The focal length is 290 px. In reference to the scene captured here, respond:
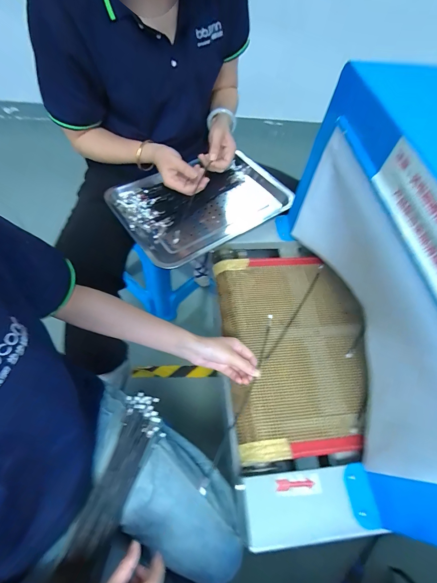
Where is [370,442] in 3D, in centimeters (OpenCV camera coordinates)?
(23.7, 23.7, 45.4)

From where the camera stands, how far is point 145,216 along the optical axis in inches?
26.31

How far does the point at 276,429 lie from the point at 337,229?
1.188ft

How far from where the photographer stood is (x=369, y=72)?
1.465ft

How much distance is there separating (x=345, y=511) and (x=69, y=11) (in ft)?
3.06

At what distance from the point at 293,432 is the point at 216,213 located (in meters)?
0.49

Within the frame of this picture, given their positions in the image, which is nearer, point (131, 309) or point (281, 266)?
point (131, 309)

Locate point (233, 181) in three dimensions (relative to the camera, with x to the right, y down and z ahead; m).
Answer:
(0.041, -0.292, 0.767)

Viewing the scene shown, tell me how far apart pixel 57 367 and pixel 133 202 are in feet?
1.50

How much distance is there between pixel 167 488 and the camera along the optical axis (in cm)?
47.2

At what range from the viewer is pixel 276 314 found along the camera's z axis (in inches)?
23.22

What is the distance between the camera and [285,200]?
27.69 inches

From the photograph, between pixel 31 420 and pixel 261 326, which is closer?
pixel 31 420

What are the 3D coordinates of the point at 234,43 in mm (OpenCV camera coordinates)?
(40, -611, 713)

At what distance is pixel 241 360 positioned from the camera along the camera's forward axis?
463 millimetres

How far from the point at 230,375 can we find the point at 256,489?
0.542 ft

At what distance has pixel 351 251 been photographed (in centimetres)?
51.0

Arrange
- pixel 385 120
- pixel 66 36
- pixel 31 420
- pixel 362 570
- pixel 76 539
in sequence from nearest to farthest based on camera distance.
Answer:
pixel 31 420 < pixel 385 120 < pixel 76 539 < pixel 66 36 < pixel 362 570

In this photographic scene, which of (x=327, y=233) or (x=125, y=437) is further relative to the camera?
(x=327, y=233)

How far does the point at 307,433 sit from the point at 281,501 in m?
0.10

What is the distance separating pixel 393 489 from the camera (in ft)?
1.23

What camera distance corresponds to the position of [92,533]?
431mm

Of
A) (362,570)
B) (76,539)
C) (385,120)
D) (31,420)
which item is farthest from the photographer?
(362,570)
